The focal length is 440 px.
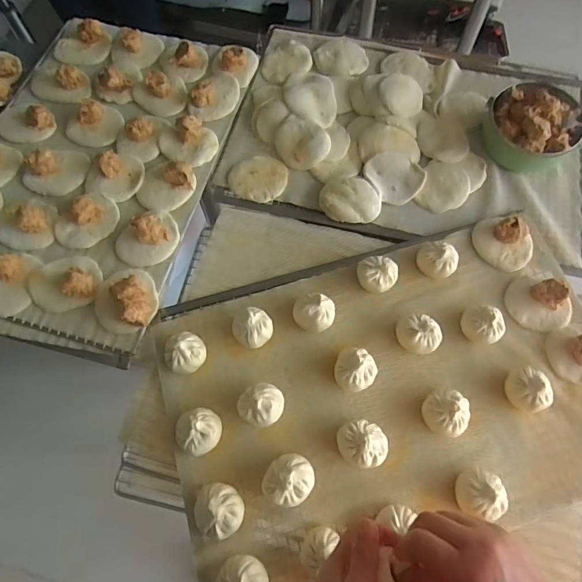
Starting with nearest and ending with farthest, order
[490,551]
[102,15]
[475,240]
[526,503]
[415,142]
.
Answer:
[490,551] < [526,503] < [475,240] < [415,142] < [102,15]

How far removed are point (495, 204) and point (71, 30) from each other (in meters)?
0.81

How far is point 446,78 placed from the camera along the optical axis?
2.600ft

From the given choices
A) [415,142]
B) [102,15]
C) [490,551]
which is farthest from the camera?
[102,15]

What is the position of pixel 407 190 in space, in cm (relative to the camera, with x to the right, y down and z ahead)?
(18.8, -16.2, 70.5)

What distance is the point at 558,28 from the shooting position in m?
2.03

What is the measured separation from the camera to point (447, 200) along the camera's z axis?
70.2cm

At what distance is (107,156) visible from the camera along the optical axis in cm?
68.1

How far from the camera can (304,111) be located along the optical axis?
2.458ft

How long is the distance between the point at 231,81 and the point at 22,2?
5.400ft

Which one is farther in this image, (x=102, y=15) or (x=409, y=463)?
(x=102, y=15)

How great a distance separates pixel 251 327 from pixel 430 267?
0.27 metres

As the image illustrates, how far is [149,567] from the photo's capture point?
1.65 meters

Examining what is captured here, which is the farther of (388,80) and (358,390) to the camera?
(388,80)

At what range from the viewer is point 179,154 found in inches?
27.89

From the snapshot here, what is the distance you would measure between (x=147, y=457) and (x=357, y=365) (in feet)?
0.97

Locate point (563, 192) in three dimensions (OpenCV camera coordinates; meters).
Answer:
(0.446, -0.161, 0.715)

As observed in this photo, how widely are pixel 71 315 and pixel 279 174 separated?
381 mm

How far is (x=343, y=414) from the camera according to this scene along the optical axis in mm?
566

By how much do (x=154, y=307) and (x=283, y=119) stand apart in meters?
0.38

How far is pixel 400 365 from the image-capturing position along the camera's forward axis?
1.927ft

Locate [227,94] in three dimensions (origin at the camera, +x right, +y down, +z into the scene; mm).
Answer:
(-110, -342, 759)

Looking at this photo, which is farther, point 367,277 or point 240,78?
point 240,78
